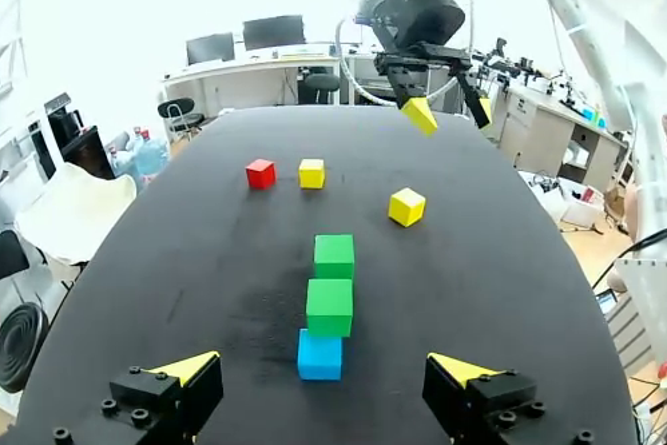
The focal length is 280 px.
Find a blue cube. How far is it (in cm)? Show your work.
Pixel: (318, 354)
Opposite edges: (298, 354), (341, 354)
Size in pixels = 341 − 298 = 43 px
Actual size ≈ 3.0 cm
Depth = focal length × actual size / size in pixels = 280 × 3.0 / 43 = 19.5 cm
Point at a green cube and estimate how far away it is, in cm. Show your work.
Pixel: (330, 295)
Opposite edges: (329, 279), (329, 336)
Size in pixels = 336 − 279 = 57 px
Actual size ≈ 3.9 cm
Depth = focal length × actual size / size in pixels = 280 × 3.9 / 57 = 19.2 cm
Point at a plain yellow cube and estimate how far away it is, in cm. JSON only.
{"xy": [313, 175], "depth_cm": 37.4}
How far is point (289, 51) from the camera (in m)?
2.294
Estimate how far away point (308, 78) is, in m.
1.921
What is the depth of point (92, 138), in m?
1.161
